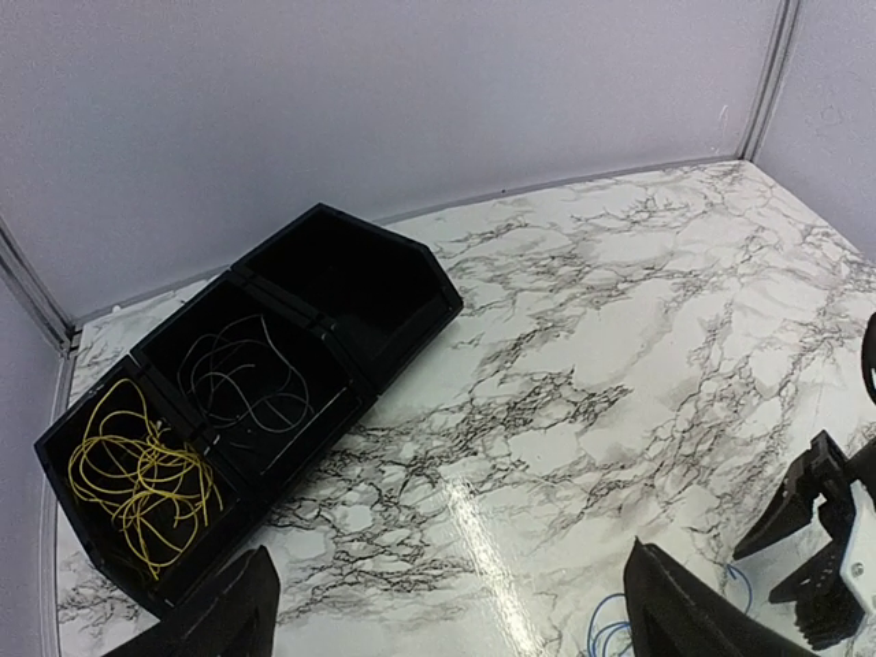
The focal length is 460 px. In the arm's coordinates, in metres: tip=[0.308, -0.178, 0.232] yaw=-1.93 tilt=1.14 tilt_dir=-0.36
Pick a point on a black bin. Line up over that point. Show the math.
Black bin: pixel (378, 290)
Going straight down, the gripper lands at: (456, 639)
Gap right in the picture ≈ -0.073 m
Gap up in the picture ≈ 0.328 m
Picture right, in the arm's axes = (cos(yaw), sin(yaw)) = (cos(-1.93), sin(-1.93)) = (-0.352, -0.936)
Picture up, in the arm's axes = (-sin(yaw), cos(yaw)) = (0.936, -0.352)
Move = gap right × picture right + gap up × picture up = -0.073 × (-0.352, -0.936) + 0.328 × (0.936, -0.352) = (0.333, -0.047) m
Target = tip + move = (0.308, -0.178) + (0.333, -0.047) = (0.641, -0.225) m
Length of the move = √(0.333² + (-0.047)²) = 0.336 m
Lined up before the move (within 0.02 m)? 0.336 ≥ 0.02, so no
